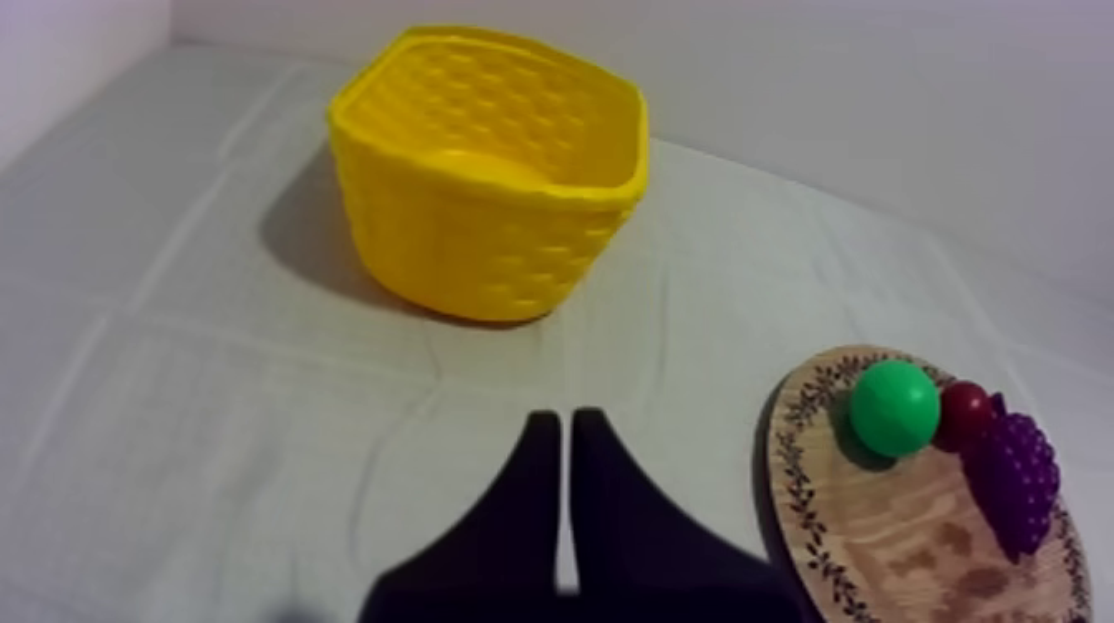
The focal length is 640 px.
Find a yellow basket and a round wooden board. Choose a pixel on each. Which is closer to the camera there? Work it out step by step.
Yellow basket: at (489, 133), depth ~ 52.6 cm
Round wooden board: at (896, 552), depth ~ 34.8 cm
Compare the depths: 34.8 < 52.6
Closer to the camera: round wooden board
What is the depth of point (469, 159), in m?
0.525
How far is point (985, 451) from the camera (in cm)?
41.2
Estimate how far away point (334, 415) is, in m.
0.323
